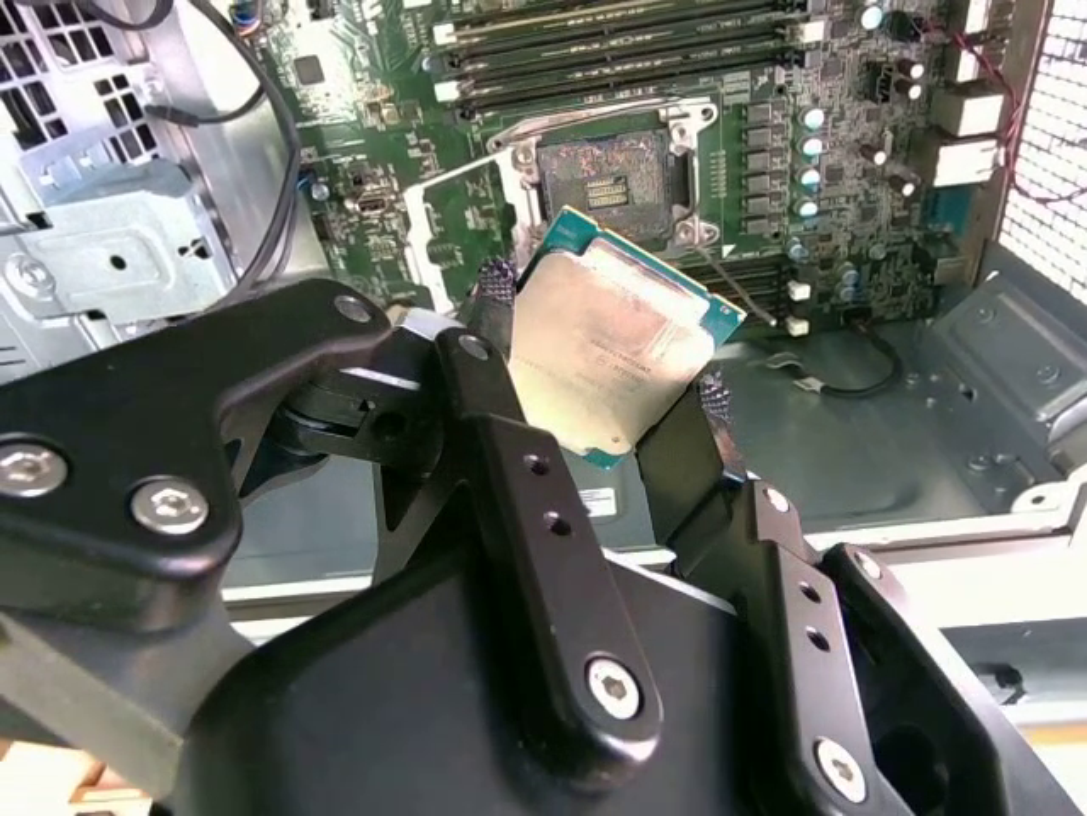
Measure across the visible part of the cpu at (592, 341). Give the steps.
True span ≈ 4.2 cm
Endpoints: (516, 295), (679, 393)
Span in pixels = √((679 − 516)² + (393 − 295)²) = 190 px
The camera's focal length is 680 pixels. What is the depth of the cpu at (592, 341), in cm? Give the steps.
Depth = focal length × true span ÷ span in pixels = 680 × 4.2 ÷ 190 = 15.0 cm
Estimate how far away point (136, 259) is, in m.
0.25
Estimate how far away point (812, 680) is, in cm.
7.7
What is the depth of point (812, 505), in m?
0.26
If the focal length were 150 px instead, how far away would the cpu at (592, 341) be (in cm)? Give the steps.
Depth = focal length × true span ÷ span in pixels = 150 × 4.2 ÷ 190 = 3.3 cm
